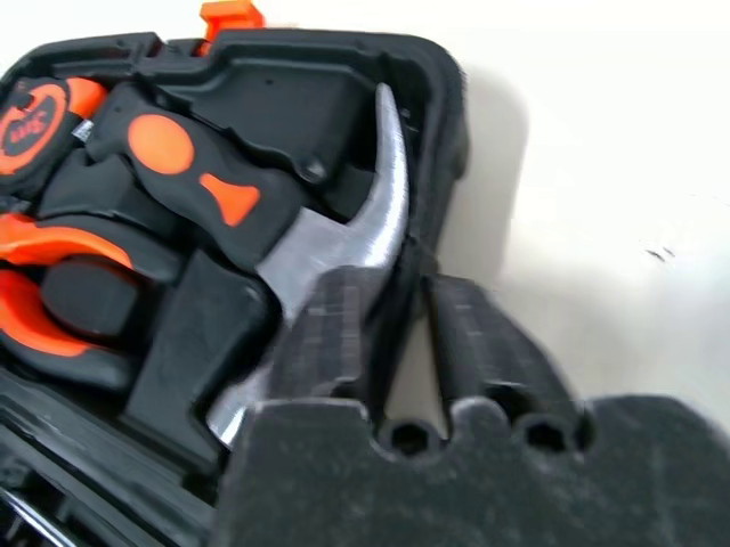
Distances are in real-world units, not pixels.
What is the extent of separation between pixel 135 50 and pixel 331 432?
0.19m

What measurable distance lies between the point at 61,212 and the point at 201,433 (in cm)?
11.4

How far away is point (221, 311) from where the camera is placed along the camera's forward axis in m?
0.10

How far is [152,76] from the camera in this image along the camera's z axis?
14.9cm

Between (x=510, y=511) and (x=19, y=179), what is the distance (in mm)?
214

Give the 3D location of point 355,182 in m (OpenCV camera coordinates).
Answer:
(-0.001, -0.023, 0.112)

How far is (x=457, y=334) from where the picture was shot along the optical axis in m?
0.07

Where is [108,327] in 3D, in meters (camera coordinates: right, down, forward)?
(-0.066, 0.014, 0.118)

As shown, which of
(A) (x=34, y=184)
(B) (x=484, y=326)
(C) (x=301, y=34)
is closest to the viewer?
(B) (x=484, y=326)

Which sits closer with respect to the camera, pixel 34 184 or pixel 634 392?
pixel 634 392

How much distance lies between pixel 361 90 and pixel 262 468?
0.328 ft

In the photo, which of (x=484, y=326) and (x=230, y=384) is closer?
(x=484, y=326)

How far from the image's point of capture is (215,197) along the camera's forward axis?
0.381ft

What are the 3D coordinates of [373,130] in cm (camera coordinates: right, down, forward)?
(0.4, -3.8, 12.0)

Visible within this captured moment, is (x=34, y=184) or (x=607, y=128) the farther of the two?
(x=34, y=184)

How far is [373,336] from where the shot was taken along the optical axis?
0.293 ft

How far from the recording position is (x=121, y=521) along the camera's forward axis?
99 millimetres

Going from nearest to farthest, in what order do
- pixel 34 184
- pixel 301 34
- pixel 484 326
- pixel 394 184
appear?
pixel 484 326
pixel 394 184
pixel 301 34
pixel 34 184

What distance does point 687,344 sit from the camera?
0.343 feet

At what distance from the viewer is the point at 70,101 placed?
0.18m

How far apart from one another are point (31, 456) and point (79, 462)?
0.01m

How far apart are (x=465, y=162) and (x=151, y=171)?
0.332 feet

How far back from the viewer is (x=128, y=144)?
0.16 m
